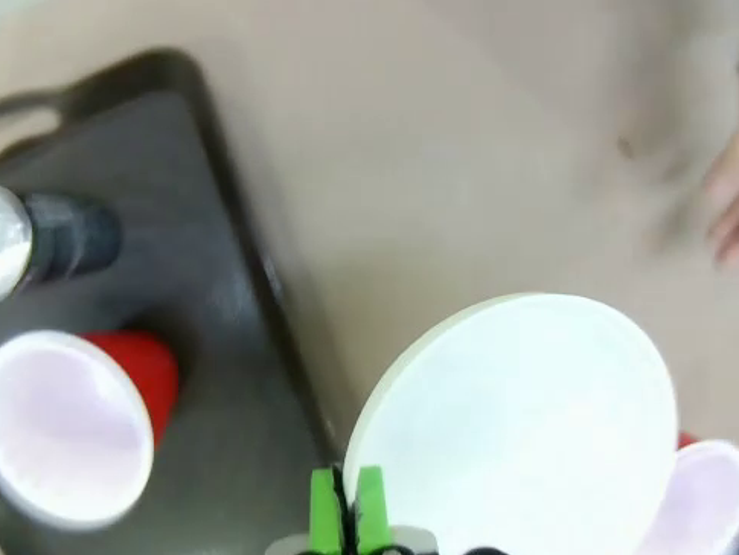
**Need the closer of the bowl at 523,426 and pixel 709,313 to the camera.**
The bowl at 523,426

**What's the distance from my viewpoint to pixel 587,548?**
16.4 centimeters

**Tell me the distance from the camera to pixel 532,67.**
33.4 centimeters

**How far is pixel 497,252 from where the picture was taken?**
34.3 centimeters

**Which is closer to where the photo was taken from, pixel 524,363 or pixel 297,221?**
Pixel 524,363

